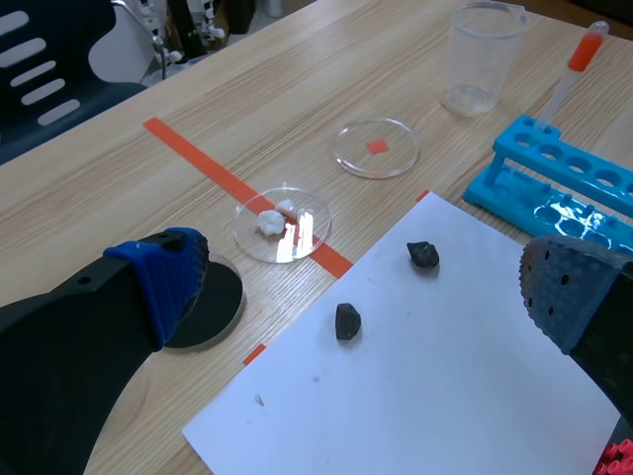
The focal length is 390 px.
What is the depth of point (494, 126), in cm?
44.1
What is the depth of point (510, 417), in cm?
26.4
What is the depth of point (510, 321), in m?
0.304
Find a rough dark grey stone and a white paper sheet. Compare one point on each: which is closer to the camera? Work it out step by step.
Rough dark grey stone: at (425, 256), depth ≈ 32.2 cm
White paper sheet: at (449, 385), depth ≈ 27.8 cm
Compare the depths: 27.8 < 32.2
Closer to the camera: white paper sheet
